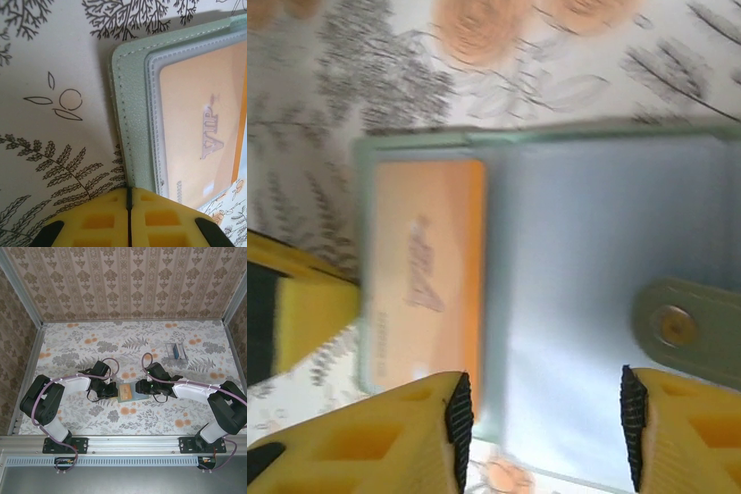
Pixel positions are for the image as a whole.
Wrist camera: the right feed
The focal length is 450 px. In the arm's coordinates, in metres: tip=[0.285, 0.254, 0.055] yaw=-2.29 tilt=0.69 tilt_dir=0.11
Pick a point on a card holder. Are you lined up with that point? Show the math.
Card holder: pixel (606, 256)
Going straight down, the gripper lands at: (619, 342)
Error right in the image ≈ -0.003 m
Error up in the image ≈ 0.025 m
Image right, in the arm's axes = (cos(yaw), sin(yaw)) = (cos(-2.29), sin(-2.29)) = (-0.659, -0.752)
Image up, in the arm's axes = (-sin(yaw), cos(yaw)) = (0.752, -0.659)
Move = error right * image right + error up * image up = -0.003 * (-0.659, -0.752) + 0.025 * (0.752, -0.659) = (0.021, -0.014) m
New position = tip + move = (0.285, 0.254) + (0.021, -0.014) = (0.306, 0.240) m
Length of the move = sqrt(0.021^2 + (-0.014)^2) = 0.025 m
Lined up (within 0.02 m)? 0.025 >= 0.02, so no
